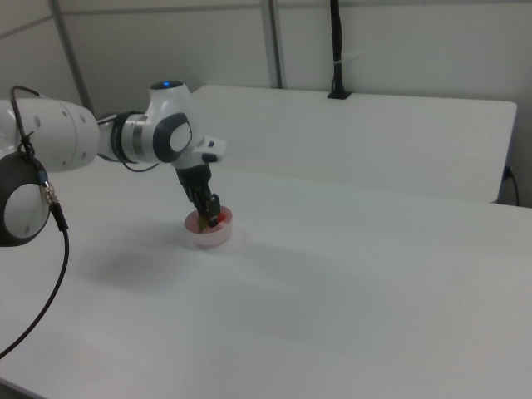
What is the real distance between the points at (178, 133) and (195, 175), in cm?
14.7
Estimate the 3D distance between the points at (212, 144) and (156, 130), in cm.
16.6
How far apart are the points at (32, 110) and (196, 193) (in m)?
0.495
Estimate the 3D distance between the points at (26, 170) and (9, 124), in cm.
8.0
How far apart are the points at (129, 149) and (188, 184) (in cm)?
18.1
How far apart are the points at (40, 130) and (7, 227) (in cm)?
15.5
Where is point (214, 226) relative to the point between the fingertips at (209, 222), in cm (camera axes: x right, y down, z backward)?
1.5, 0.9, 2.8
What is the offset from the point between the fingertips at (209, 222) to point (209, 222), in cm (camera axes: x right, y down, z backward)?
0.4, -0.2, 3.5
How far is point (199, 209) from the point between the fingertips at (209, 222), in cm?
4.0
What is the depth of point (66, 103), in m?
0.752
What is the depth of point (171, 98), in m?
0.988
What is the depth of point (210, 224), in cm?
118.8
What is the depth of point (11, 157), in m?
0.628
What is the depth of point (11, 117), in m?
0.659
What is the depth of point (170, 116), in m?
0.975
